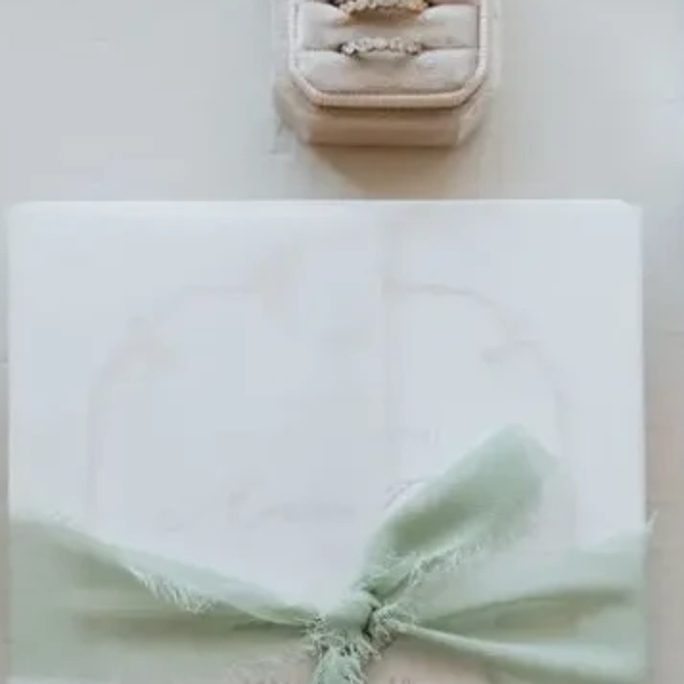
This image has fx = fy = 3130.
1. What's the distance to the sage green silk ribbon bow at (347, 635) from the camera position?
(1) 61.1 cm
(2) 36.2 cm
(1)
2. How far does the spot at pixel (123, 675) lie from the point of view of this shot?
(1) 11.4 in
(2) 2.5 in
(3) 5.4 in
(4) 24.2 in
(4)
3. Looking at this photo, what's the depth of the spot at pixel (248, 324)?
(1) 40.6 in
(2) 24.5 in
(2)
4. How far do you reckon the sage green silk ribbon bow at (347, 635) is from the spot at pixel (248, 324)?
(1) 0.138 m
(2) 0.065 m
(2)
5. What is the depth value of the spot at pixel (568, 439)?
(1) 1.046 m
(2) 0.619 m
(2)
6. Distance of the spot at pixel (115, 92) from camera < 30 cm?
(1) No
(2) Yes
(1)
